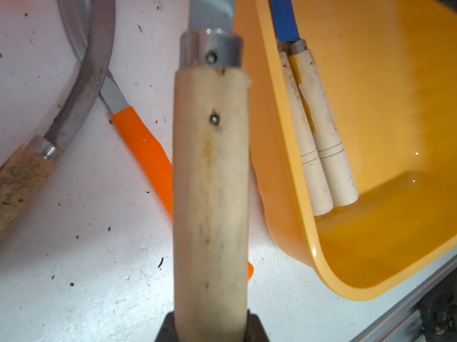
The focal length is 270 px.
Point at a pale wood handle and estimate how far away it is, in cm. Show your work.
Pixel: (317, 186)
Endpoints: (293, 74), (324, 213)
Apparent size = sqrt((324 - 293)**2 + (213 - 74)**2) = 142 px
Real size ~ 10.8 cm
Depth = focal length * real size / apparent size = 270 * 10.8 / 142 = 20.5 cm
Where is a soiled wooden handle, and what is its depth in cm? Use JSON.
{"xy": [10, 183], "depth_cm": 14.0}
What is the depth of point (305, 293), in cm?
24.2
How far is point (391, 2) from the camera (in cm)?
28.5
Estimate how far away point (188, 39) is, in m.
0.07
